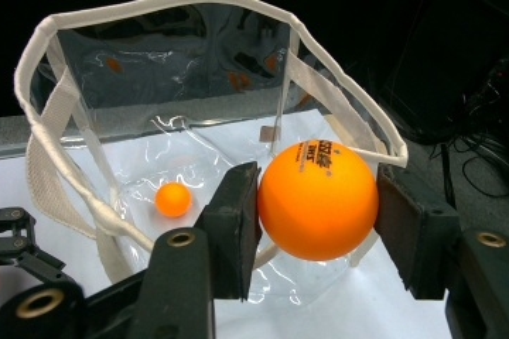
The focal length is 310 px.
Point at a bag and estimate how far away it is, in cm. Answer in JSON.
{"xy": [170, 88], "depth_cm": 35.0}
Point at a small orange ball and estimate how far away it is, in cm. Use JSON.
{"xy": [173, 194], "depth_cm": 34.8}
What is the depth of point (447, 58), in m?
1.318
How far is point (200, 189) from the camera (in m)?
0.392
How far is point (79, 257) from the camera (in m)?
0.314
